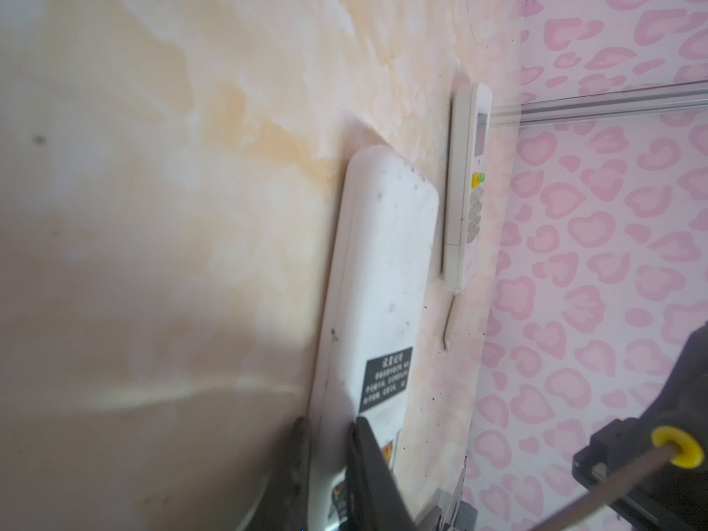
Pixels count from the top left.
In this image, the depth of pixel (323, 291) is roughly 99 millimetres.
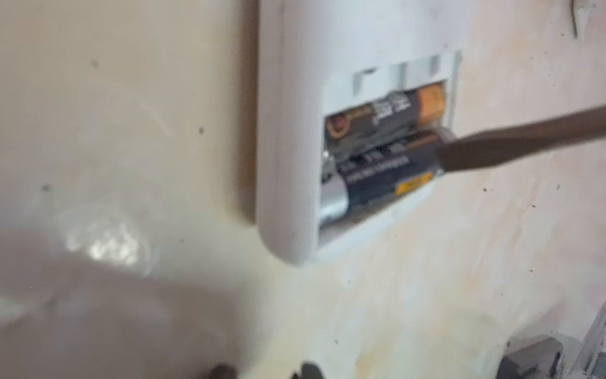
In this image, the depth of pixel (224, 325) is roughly 99 millimetres.
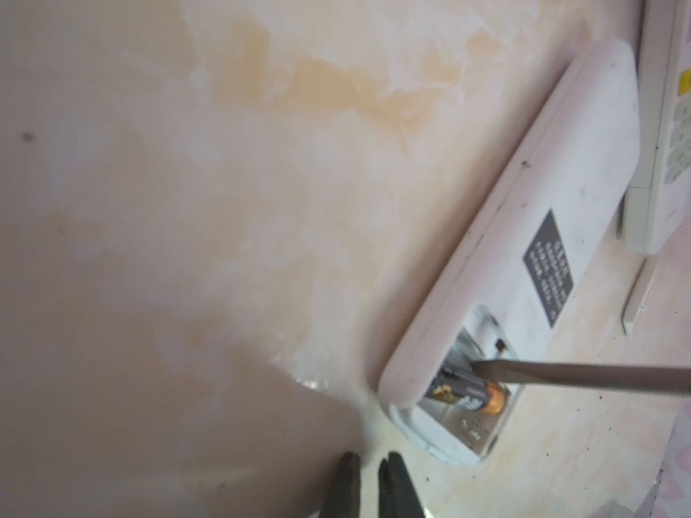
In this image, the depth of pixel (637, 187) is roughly 164 millimetres.
